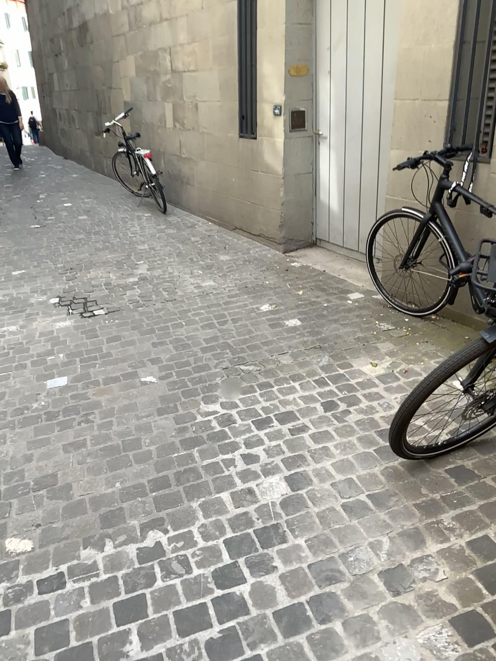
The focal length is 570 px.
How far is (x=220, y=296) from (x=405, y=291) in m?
1.32

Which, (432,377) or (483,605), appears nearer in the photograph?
(483,605)

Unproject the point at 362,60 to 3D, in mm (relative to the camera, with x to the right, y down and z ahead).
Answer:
(838, -1980, 4148)

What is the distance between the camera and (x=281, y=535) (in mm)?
2006

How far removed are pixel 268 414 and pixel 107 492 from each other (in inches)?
32.3

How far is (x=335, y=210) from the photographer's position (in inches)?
194

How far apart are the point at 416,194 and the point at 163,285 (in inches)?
78.6

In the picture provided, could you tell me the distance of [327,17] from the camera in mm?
4445

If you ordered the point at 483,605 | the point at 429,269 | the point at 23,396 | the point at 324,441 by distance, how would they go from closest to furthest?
1. the point at 483,605
2. the point at 324,441
3. the point at 23,396
4. the point at 429,269

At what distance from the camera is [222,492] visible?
224 centimetres

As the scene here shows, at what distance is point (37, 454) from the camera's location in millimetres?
2546

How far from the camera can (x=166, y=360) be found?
3289 mm

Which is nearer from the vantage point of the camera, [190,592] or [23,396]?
[190,592]

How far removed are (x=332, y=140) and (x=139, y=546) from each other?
3735 mm

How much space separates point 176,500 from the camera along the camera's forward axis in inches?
87.1

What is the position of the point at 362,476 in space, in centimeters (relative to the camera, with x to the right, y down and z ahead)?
(45, 57, 225)

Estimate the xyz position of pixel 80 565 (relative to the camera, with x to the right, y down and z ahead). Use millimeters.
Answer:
(-565, 791, 1943)

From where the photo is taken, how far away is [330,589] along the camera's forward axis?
179 cm

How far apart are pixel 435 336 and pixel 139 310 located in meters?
2.00

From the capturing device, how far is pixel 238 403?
9.24 feet

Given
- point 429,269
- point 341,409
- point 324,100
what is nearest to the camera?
point 341,409

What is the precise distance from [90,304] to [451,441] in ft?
9.30
